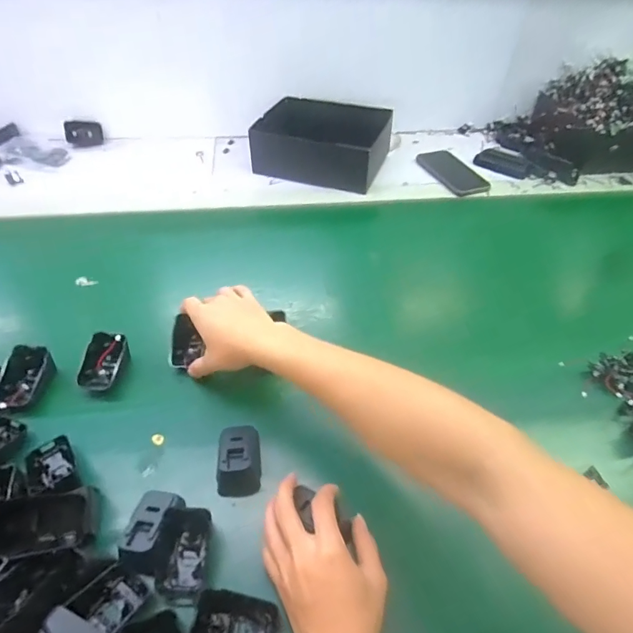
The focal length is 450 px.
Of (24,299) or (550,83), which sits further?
(550,83)

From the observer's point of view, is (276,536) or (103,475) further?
(103,475)

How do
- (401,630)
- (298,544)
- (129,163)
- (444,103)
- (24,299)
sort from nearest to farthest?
(298,544)
(401,630)
(24,299)
(129,163)
(444,103)

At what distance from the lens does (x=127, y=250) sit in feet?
2.629

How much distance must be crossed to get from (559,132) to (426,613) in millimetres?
897

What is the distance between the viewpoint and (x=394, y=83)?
104.2 cm

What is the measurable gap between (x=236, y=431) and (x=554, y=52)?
3.233ft

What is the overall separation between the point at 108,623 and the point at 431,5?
3.699ft

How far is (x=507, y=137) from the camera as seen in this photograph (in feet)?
3.228

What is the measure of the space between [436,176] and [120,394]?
685 mm

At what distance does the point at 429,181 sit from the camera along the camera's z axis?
866 millimetres

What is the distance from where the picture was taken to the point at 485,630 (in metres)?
0.373

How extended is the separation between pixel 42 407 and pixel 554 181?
0.916m

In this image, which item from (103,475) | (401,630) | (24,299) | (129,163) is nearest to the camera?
(401,630)

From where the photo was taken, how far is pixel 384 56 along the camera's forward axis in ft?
3.349

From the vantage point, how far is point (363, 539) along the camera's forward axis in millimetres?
394

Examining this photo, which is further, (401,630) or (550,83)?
(550,83)

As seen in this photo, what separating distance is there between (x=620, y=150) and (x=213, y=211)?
767mm

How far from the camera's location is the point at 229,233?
0.848 m

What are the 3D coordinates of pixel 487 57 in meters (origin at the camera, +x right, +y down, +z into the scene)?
(0.361, -0.545, 0.943)

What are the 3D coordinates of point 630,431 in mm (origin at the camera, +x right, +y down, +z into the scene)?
(351, 128, 500)

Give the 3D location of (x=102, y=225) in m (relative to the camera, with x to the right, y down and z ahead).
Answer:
(-0.369, -0.157, 0.771)

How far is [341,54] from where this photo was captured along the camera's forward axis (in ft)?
3.475
